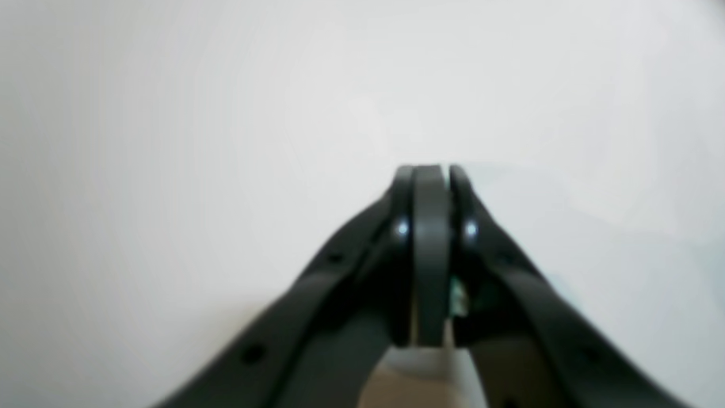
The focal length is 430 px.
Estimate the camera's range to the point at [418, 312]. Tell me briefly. About 9.8 centimeters.
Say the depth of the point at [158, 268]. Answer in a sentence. The depth is 17.3 centimeters.
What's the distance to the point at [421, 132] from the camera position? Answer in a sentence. It's about 13.4 centimeters away.
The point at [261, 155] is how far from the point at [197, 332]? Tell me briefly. Around 7.4 centimeters.
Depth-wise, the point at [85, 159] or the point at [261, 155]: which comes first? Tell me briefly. the point at [261, 155]
